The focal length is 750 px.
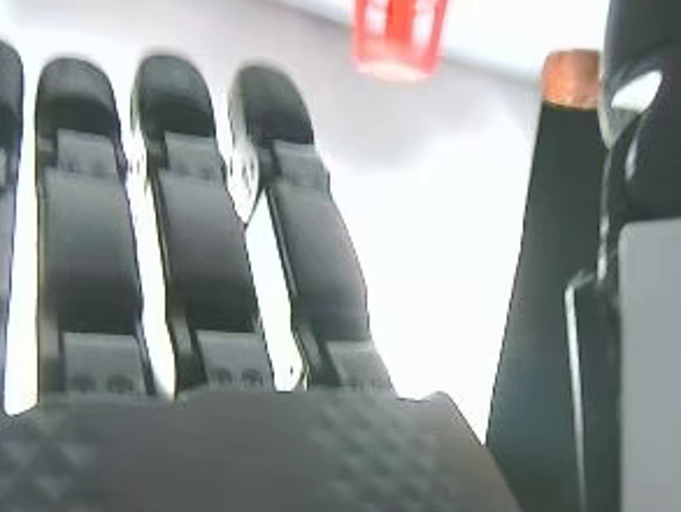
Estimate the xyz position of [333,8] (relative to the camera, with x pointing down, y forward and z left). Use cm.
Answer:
(-13.9, 44.1, 0.3)

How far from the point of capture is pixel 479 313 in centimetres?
65.7

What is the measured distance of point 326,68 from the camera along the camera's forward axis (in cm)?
47.8

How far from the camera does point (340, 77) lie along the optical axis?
487 millimetres

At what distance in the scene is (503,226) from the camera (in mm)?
646

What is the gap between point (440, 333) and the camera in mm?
624

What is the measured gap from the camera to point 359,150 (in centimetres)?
51.5

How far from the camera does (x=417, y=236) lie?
575 mm

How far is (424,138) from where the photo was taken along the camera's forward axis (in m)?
0.556

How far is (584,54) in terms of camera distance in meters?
0.467
